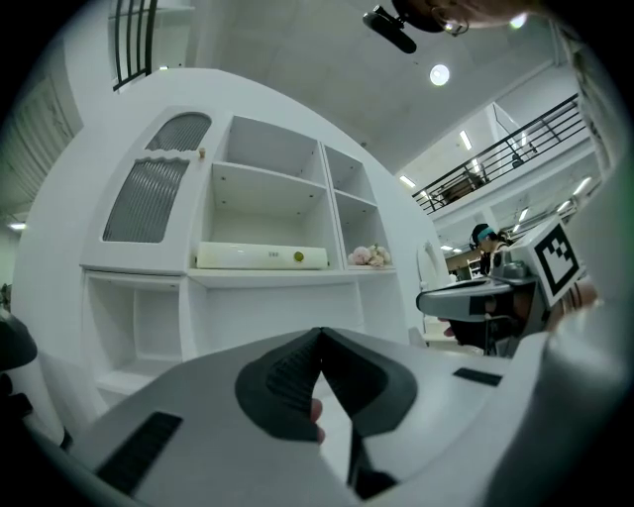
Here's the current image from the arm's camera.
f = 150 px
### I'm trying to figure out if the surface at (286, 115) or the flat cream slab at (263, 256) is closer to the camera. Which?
the flat cream slab at (263, 256)

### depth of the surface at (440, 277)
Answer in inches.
53.8 in

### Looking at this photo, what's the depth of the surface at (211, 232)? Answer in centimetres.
46.4 cm

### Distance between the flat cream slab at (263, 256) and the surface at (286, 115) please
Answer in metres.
1.353 m

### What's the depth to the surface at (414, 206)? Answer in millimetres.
1595 mm

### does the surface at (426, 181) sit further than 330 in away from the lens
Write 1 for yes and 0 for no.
0

